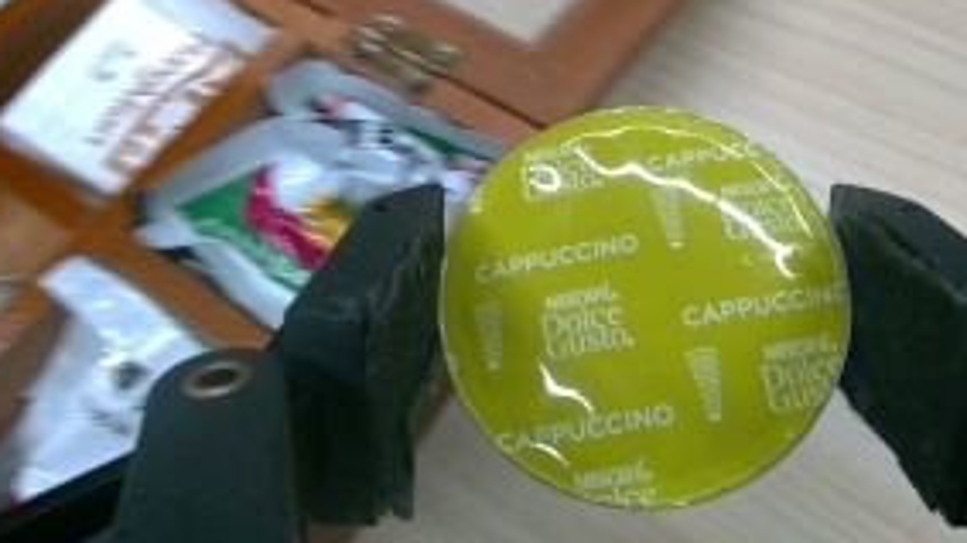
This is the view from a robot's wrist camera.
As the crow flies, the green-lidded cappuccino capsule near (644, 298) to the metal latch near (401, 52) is 10.2 cm.
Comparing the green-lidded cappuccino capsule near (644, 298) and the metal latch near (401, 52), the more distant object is the metal latch.
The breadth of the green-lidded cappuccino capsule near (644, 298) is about 4.8 cm.
